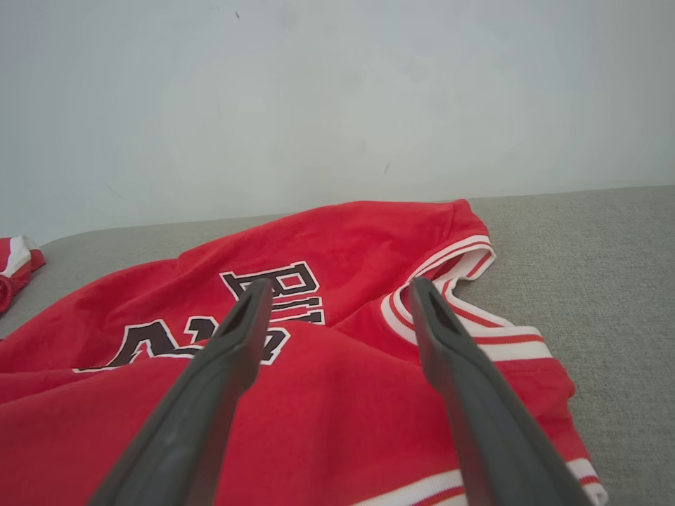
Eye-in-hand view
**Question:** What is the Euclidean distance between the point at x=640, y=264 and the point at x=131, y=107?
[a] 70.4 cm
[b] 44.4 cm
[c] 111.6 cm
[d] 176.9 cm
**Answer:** a

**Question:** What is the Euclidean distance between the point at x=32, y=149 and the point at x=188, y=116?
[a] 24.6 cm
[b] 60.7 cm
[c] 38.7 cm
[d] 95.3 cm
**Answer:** c

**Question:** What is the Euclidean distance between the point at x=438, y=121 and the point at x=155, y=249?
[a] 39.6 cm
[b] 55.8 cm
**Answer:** a

